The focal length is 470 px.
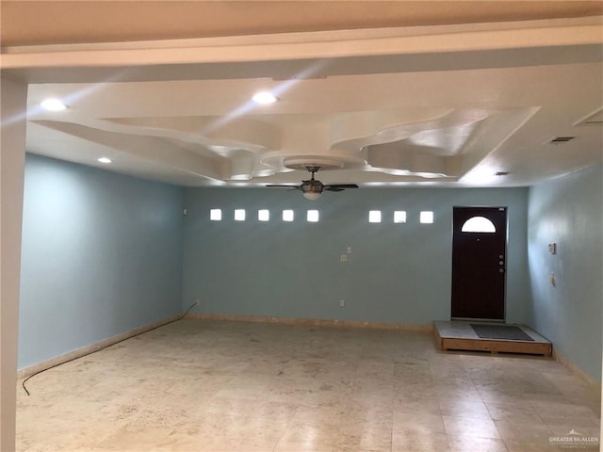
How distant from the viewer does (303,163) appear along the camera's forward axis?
5.27 meters

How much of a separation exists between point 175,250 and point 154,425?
16.3 feet

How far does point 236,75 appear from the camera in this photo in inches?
70.6

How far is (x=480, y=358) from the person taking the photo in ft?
20.5

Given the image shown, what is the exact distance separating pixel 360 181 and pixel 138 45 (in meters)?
5.71

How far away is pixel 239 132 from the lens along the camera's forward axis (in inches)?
181

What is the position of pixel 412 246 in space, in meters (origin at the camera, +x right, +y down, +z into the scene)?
(1.92, 0.35, 8.09)

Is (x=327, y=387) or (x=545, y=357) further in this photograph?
(x=545, y=357)

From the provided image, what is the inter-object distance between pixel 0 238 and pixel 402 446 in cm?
311

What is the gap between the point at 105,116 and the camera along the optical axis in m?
3.49

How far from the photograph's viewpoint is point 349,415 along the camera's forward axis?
4.20m

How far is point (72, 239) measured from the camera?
588 cm

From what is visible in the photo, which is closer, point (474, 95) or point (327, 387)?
point (474, 95)

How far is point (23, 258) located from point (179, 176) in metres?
2.50

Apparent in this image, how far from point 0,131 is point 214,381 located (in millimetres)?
3875

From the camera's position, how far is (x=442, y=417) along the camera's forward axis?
4.18 metres

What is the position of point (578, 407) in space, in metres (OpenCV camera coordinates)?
(2.63, 1.72, 4.45)

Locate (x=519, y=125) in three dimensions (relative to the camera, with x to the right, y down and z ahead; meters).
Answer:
(1.58, -0.73, 3.40)

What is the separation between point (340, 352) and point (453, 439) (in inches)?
110

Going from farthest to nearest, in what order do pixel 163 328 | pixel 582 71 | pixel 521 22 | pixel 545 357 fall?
pixel 163 328 > pixel 545 357 > pixel 582 71 > pixel 521 22

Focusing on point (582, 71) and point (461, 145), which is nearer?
point (582, 71)

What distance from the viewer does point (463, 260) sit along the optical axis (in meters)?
8.09

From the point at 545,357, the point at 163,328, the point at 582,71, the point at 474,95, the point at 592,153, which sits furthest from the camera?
the point at 163,328
